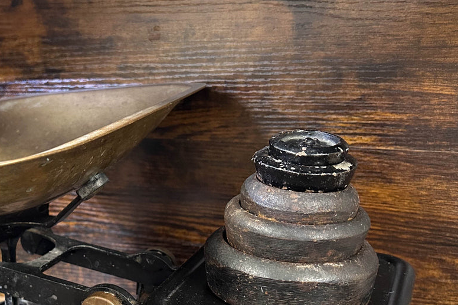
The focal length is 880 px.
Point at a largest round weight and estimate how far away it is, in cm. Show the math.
Position in the image: (290, 282)
Edge pixels: (206, 274), (370, 291)
Size in the image = sqrt((370 - 206)**2 + (291 - 274)**2) = 165 px
True size ~ 9.4 cm
Depth = focal length * true size / size in the image = 880 * 9.4 / 165 = 50.1 cm
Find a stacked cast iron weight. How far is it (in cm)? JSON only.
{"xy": [294, 234], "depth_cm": 49.3}
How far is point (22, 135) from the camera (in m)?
0.711
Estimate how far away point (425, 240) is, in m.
0.663
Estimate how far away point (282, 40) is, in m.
0.656
